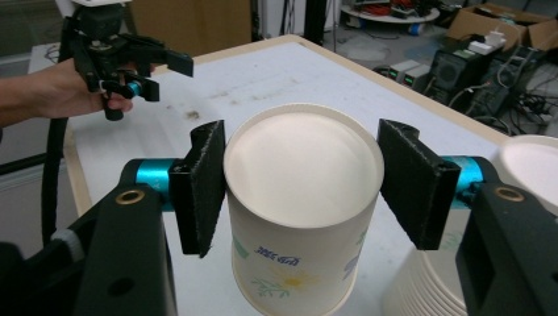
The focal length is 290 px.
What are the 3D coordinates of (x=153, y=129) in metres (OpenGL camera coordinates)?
(-0.191, 0.042, -0.434)

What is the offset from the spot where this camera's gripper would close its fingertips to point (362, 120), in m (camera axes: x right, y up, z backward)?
(0.127, 0.067, -0.350)

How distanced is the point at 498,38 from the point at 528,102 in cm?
54.5

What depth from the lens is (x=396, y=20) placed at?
2.560 m

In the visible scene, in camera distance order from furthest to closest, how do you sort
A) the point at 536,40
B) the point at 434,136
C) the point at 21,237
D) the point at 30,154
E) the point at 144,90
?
1. the point at 536,40
2. the point at 30,154
3. the point at 21,237
4. the point at 434,136
5. the point at 144,90

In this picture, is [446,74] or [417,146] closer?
[417,146]

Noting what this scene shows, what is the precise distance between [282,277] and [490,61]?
1.839 meters

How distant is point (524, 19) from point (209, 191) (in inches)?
119.78

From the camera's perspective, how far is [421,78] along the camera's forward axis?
5.573 feet

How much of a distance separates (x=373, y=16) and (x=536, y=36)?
1206 millimetres

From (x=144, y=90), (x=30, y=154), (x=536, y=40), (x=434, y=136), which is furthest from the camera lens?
(x=536, y=40)

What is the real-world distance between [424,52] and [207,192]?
109.61 inches

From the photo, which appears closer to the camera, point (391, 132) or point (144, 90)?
point (391, 132)

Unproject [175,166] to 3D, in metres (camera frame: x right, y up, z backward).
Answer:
(-0.027, -0.002, -0.075)

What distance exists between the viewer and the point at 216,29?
189.1 cm

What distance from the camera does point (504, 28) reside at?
204.0cm

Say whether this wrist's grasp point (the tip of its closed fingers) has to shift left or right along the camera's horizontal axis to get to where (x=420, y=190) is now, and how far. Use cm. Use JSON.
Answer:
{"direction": "right", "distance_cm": 3.0}

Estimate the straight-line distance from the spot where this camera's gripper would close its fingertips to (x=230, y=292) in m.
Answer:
0.192

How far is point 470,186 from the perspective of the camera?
7.5 cm

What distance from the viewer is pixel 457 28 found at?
230.9 centimetres

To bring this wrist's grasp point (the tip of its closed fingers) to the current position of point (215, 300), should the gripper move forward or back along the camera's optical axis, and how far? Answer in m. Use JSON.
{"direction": "forward", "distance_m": 0.139}

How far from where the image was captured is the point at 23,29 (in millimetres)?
1913

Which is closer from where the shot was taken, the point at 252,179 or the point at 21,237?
the point at 252,179

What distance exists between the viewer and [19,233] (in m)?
0.973

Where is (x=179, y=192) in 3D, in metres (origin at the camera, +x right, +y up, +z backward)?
(-0.025, -0.009, -0.073)

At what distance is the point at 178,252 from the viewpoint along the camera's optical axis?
28.5cm

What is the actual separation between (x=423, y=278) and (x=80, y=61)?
1.236ft
